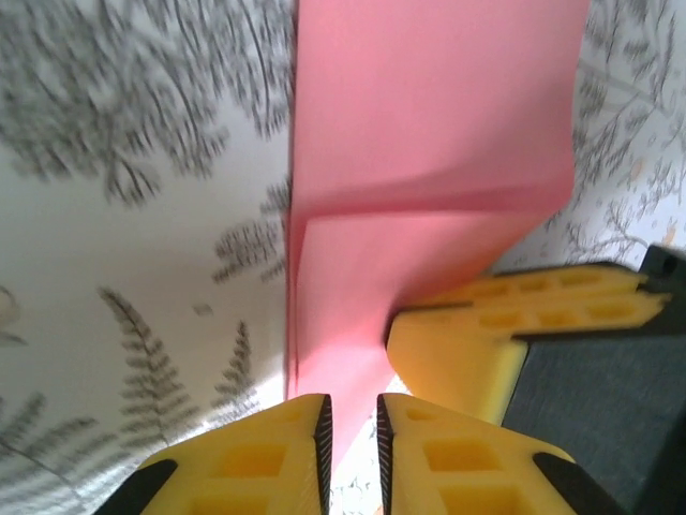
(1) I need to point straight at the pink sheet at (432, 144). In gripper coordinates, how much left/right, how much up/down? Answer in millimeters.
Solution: The gripper should go 19 mm to the right and 52 mm up.
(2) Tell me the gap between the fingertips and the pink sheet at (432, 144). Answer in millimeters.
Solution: Estimated at 66 mm.
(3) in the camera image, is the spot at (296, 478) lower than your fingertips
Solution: Yes.
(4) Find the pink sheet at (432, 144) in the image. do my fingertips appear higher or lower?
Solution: The fingertips are lower in the image.
